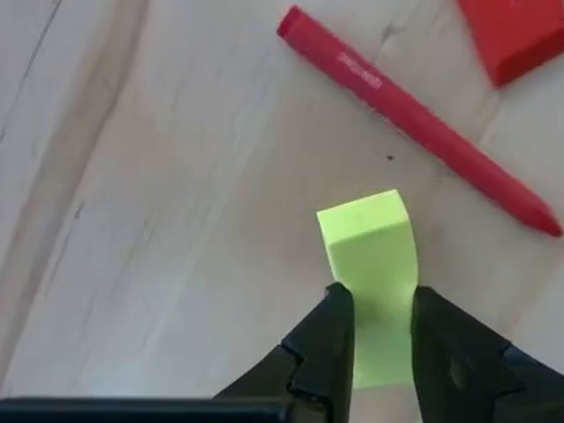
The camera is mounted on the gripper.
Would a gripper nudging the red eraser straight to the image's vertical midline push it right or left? left
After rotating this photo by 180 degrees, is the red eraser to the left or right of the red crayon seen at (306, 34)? left
